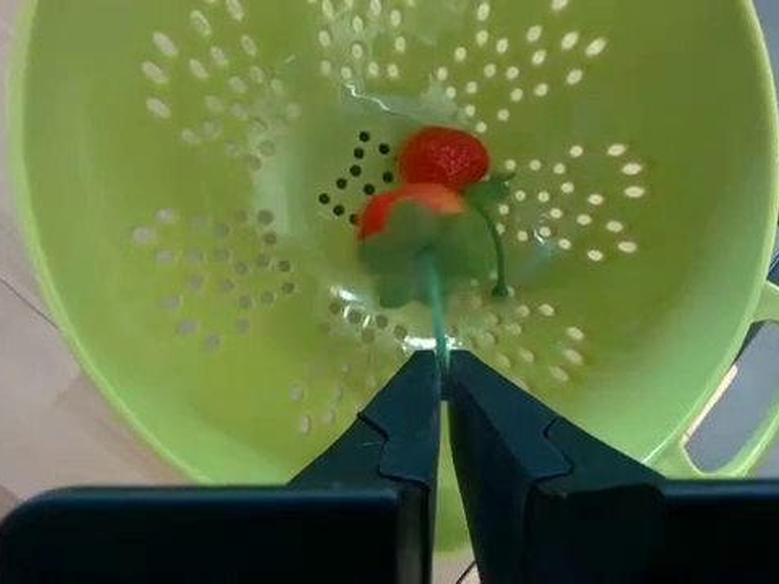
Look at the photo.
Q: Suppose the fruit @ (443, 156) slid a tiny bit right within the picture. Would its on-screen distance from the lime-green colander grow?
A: yes
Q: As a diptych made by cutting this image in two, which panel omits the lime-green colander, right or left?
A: right
